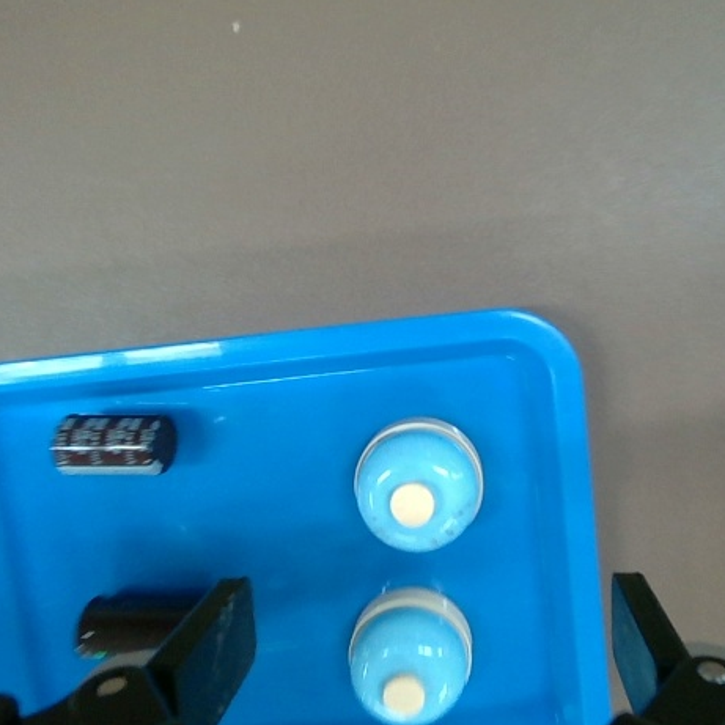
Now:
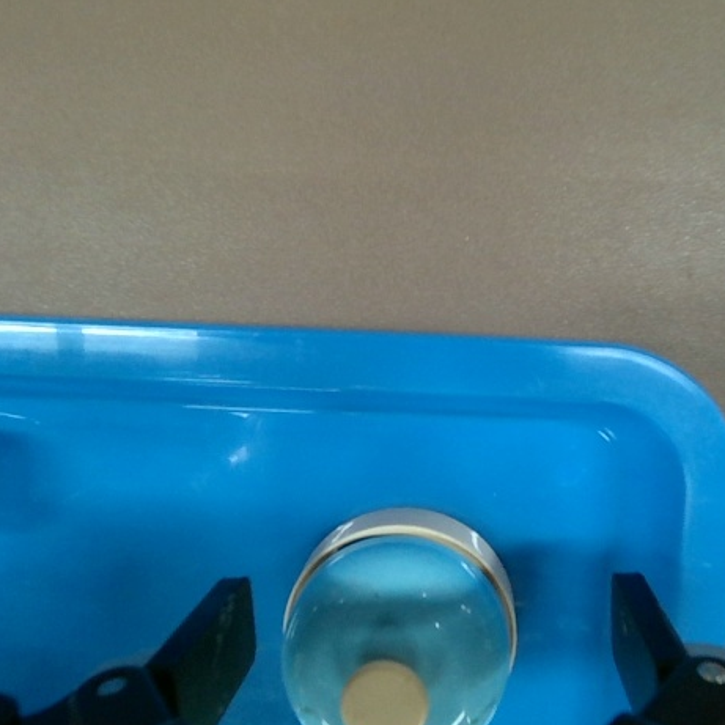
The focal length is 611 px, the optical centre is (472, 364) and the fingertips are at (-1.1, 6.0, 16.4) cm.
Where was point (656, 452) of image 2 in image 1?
[539, 364]
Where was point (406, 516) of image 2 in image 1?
[414, 420]
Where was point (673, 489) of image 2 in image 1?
[546, 384]
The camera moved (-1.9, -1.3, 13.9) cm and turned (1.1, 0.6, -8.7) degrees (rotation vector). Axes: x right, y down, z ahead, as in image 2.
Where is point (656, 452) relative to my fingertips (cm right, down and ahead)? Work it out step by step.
In image 1: (539, 364)
Lens distortion: small
Corrected for the turn = (539, 364) rotated by (-1.1, -0.6, 8.7) degrees = (531, 385)
Disparity in x = 531 − 656 = -125 px
Pixels from centre = 531 − 472 = 59 px
Depth = (focal length × move right − pixels from centre × move ahead) ÷ disparity = (611 × (-1.9) − 59 × 13.9) ÷ (-125) = (-1160.9 − 820.1) ÷ (-125) = -1981 ÷ (-125) = 15.8 cm
Right of the camera = (x − centre x) × depth ÷ focal length = (656 − 472) × 15.8 ÷ 611 = 4.8 cm
Down from the camera = (y − centre y) × depth ÷ focal length = (452 − 364) × 15.8 ÷ 611 = 2.3 cm
Offset = (right, down, depth) − fingertips = (4.8, 2.3, 15.8) − (-1.1, 6.0, 16.4) = (5.9, -3.7, -0.6) cm
Is that point where the fingertips would close? no
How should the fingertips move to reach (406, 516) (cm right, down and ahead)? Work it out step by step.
In image 1: (414, 420)
Lens distortion: small
Corrected for the turn = (414, 420) rotated by (-1.1, -0.6, 8.7) degrees = (399, 422)
Disparity in y = 422 − 516 = -94 px
Pixels from centre = 422 − 364 = 58 px
Depth = (focal length × move down − pixels from centre × move ahead) ÷ disparity = (611 × (-1.3) − 58 × 13.9) ÷ (-94) = (-794.3 − 806.2) ÷ (-94) = -1600.5 ÷ (-94) = 17.0 cm
Right of the camera = (x − centre x) × depth ÷ focal length = (406 − 472) × 17.0 ÷ 611 = -1.8 cm
Down from the camera = (y − centre y) × depth ÷ focal length = (516 − 364) × 17.0 ÷ 611 = 4.2 cm
Offset = (right, down, depth) − fingertips = (-1.8, 4.2, 17.0) − (-1.1, 6.0, 16.4) = (-0.7, -1.8, 0.6) cm
Is that point where the fingertips would close? maybe
